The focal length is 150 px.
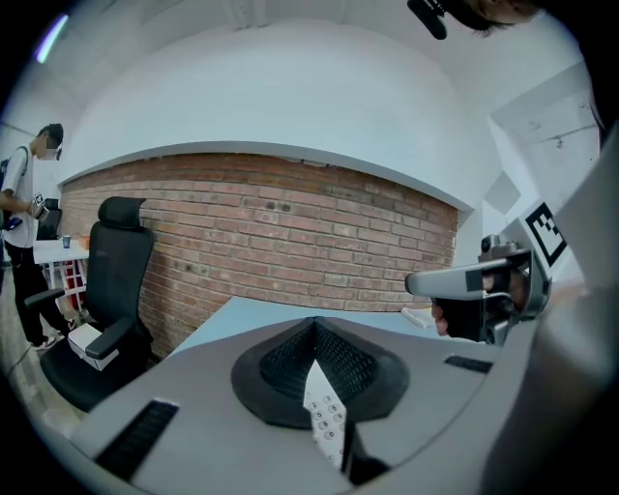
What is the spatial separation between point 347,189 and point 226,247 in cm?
63.6

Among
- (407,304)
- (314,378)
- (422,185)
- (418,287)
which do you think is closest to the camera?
(418,287)

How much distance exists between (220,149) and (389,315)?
1160mm

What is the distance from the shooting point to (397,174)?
1.841 ft

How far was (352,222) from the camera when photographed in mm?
675

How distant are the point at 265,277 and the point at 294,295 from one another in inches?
6.20

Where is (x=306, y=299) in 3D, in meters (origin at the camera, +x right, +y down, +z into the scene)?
(-0.026, 0.251, 0.667)

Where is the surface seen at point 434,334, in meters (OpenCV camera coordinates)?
(0.543, 0.388, 0.474)

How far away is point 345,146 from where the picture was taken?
514 mm

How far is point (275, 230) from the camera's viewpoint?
646 millimetres

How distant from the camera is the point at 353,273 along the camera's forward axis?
0.683m

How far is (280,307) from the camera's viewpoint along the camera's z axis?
2.027 feet

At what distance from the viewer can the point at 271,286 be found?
652mm

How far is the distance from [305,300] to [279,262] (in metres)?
0.217

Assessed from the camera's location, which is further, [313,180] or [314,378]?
[313,180]

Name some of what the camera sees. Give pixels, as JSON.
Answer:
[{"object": "keypad", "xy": [327, 419]}, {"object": "person", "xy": [25, 243]}]

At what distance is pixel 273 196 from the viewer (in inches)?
25.17

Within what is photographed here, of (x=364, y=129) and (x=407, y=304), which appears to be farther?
(x=407, y=304)
